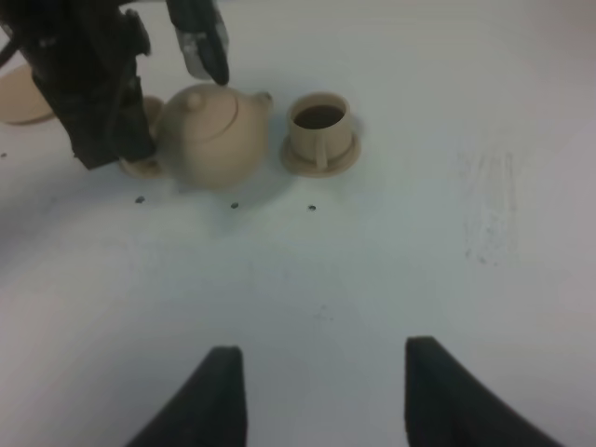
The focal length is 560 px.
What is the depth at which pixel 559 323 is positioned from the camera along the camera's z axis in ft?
1.26

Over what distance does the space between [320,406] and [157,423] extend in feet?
0.96

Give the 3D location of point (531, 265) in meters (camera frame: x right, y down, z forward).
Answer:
(0.173, 0.028, 0.416)

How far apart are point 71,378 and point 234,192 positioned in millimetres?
203

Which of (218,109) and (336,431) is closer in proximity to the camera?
(336,431)

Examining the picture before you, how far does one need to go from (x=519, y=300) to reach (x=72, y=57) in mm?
332

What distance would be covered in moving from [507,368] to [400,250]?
4.60 inches

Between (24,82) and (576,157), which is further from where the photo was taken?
(24,82)

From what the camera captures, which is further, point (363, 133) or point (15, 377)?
point (363, 133)

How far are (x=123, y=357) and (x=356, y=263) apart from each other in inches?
7.34

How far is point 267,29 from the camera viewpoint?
2.237 ft

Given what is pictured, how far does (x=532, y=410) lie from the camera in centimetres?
34.8

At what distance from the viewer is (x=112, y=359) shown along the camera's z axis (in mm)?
408

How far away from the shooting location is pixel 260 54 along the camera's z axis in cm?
64.9

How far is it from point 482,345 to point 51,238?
0.37m

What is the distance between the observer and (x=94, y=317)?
43.4 cm

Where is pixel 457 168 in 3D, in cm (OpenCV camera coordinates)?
(14.1, -5.2, 49.1)

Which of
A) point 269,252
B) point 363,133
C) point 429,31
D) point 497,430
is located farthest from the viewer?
point 429,31

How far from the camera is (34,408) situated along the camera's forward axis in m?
0.39

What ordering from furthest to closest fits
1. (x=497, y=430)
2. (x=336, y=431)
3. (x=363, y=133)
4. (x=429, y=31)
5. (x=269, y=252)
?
(x=429, y=31), (x=363, y=133), (x=269, y=252), (x=336, y=431), (x=497, y=430)

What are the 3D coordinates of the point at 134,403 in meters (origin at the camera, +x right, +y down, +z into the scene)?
(-0.109, 0.119, 0.383)

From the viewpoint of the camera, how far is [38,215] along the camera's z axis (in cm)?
51.7

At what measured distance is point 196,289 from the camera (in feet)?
1.45
